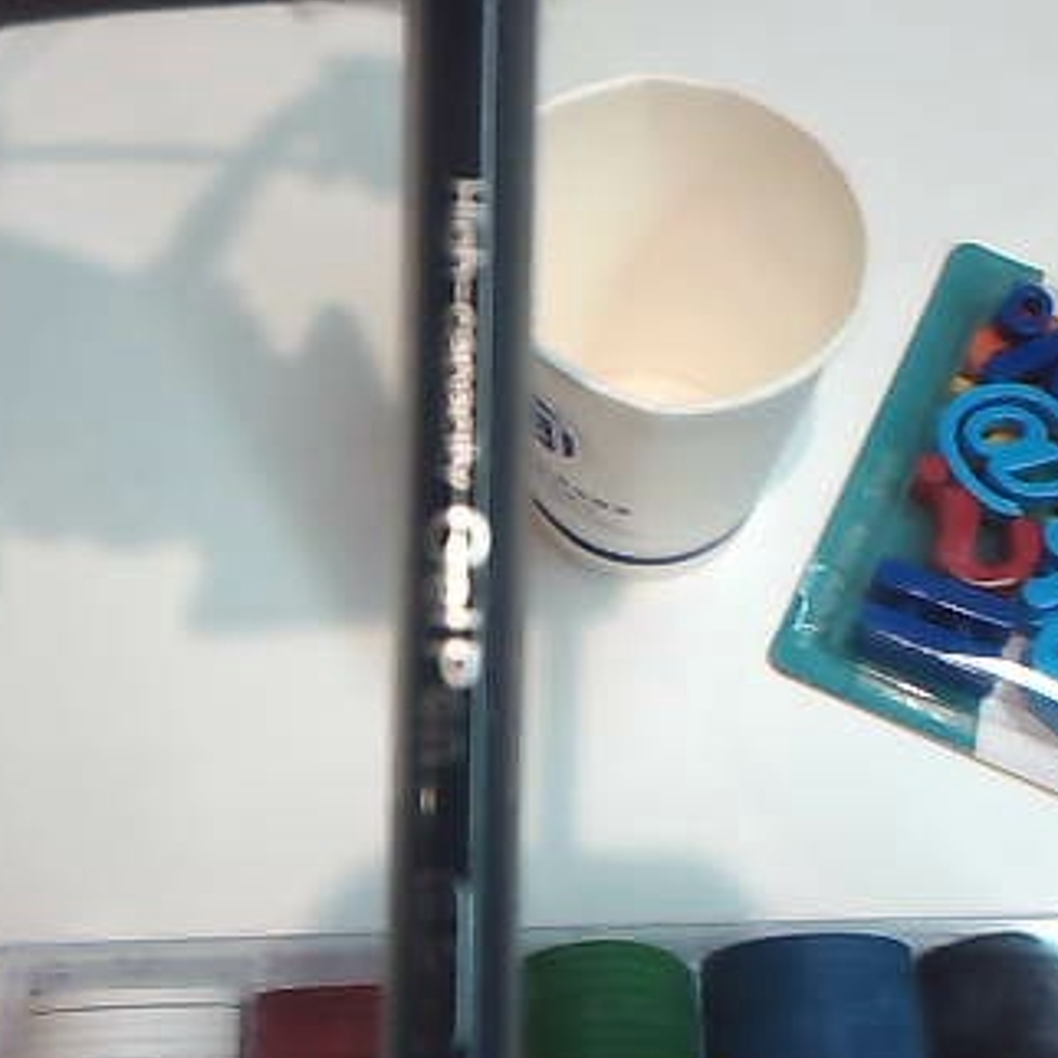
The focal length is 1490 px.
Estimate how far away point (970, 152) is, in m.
0.39
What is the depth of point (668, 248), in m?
0.31
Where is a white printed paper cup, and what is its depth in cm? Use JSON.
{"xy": [681, 320], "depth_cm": 33.0}
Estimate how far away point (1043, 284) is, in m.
0.36
